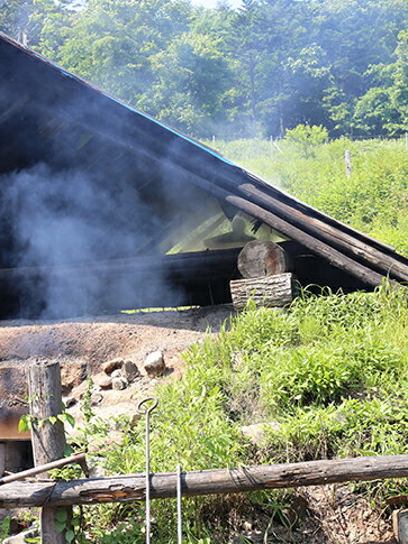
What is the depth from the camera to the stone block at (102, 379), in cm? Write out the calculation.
Opposite edges: (91, 381), (112, 381)
Real size parallel to the image plane ≈ 18.6 cm
Size in the image = 112 - 91 = 21 px
Focal length ≈ 640 px
Distance = focal length · real size / size in the image = 640 · 18.6 / 21 = 566.9 cm
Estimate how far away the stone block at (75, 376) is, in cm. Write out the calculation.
Opposite edges: (68, 361), (68, 392)
Real size parallel to the image plane ≈ 29.8 cm
Size in the image = 392 - 361 = 31 px
Distance = focal length · real size / size in the image = 640 · 29.8 / 31 = 615.2 cm
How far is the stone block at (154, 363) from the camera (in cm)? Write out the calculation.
Opposite edges: (154, 351), (154, 377)
Real size parallel to the image plane ≈ 22.7 cm
Size in the image = 377 - 351 = 26 px
Distance = focal length · real size / size in the image = 640 · 22.7 / 26 = 558.8 cm
